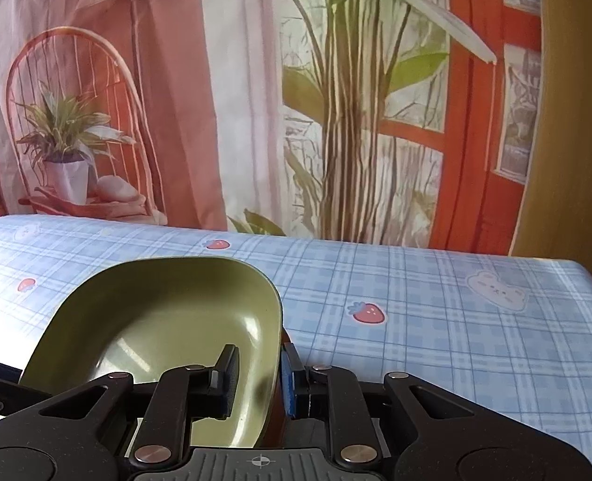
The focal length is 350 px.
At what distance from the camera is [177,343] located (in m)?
0.177

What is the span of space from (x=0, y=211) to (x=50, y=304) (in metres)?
0.715

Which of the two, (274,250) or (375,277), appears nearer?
(375,277)

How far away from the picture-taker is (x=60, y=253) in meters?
0.364

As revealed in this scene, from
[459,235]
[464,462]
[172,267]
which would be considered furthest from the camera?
[459,235]

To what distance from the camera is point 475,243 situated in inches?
15.32

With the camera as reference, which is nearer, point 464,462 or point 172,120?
point 464,462

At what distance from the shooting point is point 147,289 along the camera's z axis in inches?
7.72

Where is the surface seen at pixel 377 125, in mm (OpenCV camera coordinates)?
(94, -132, 378)

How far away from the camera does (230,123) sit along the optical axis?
43.3 centimetres

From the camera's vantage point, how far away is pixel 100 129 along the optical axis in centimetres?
48.3

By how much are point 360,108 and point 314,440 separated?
13.25 inches

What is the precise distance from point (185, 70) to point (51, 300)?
32.5cm

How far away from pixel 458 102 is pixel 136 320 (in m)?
0.368

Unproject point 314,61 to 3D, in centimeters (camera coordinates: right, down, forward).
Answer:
(2.6, -20.5, 36.3)

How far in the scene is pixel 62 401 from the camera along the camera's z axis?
0.063 meters

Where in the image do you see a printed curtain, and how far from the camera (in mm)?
(273, 83), 391 mm

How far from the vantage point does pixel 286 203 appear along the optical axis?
471 mm
